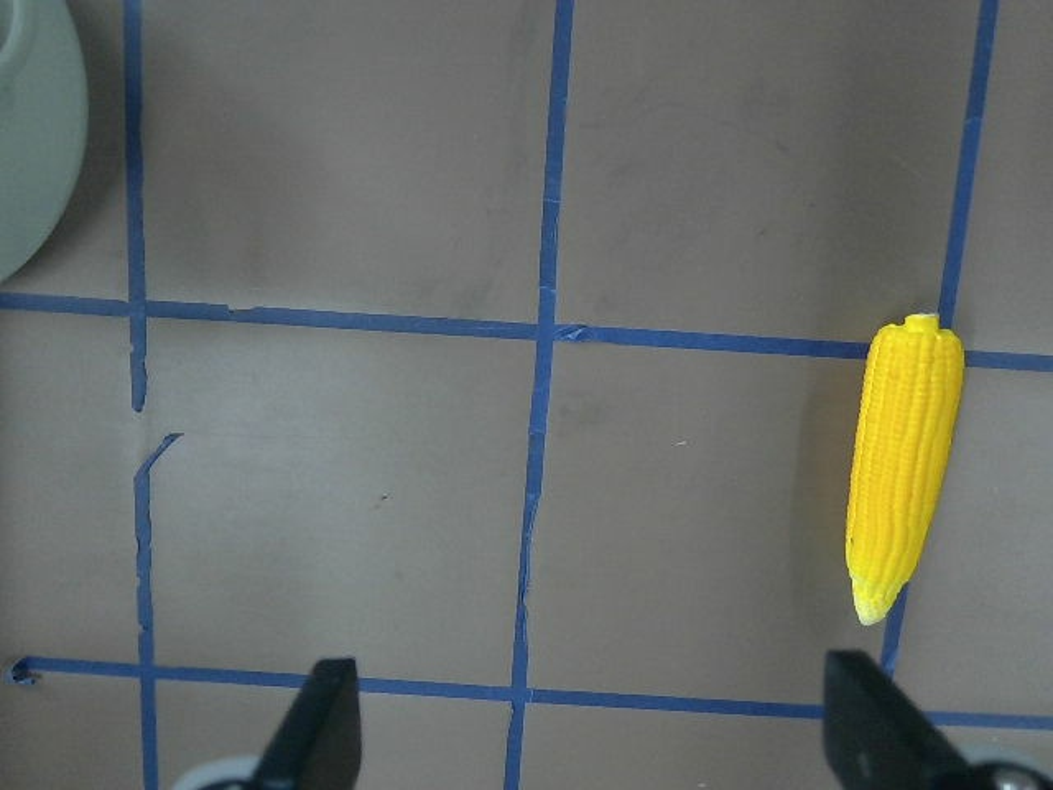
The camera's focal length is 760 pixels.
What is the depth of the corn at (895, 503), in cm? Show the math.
True size ≈ 18.3 cm
Edges: (879, 620), (922, 315)
Size in pixels = √((922 − 879)² + (620 − 315)²) = 308 px
Distance from the camera = focal length × true size / size in pixels = 760 × 18.3 / 308 = 45.2 cm
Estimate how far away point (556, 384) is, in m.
0.462
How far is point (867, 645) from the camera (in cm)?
49.4
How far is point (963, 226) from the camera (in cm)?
44.3
